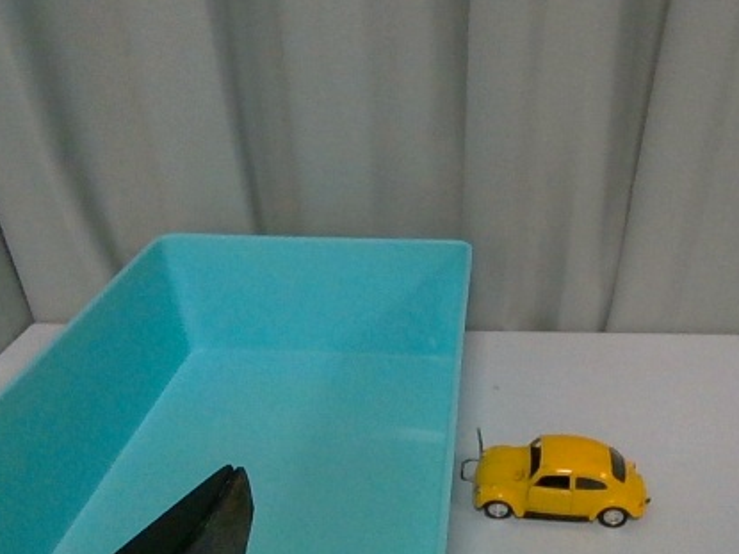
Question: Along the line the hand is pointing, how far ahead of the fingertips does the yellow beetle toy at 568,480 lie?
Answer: around 23.9 centimetres

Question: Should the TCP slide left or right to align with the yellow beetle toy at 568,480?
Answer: right

